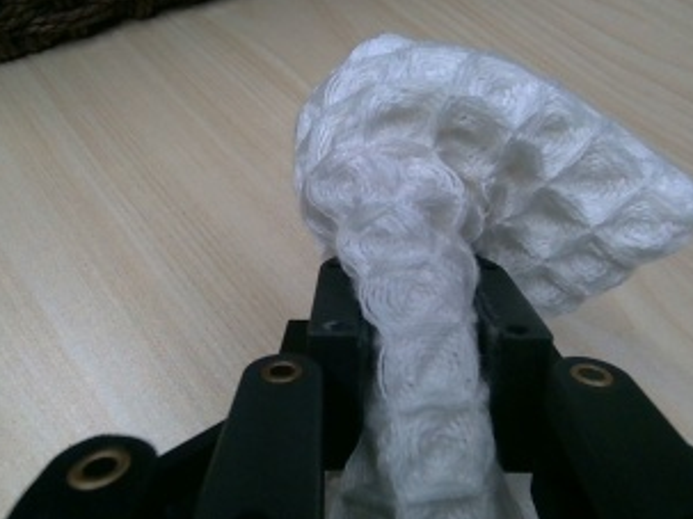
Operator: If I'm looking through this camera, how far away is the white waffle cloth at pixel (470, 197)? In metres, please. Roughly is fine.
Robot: 0.09 m
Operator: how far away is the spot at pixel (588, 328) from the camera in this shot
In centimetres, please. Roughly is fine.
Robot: 15 cm
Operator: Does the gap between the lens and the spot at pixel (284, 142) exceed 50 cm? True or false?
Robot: false
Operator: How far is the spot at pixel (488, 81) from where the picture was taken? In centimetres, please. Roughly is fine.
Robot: 9 cm
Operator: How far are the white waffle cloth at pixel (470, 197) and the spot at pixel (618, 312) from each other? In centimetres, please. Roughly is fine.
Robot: 10 cm
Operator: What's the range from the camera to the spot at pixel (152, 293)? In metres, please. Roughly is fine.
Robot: 0.16 m
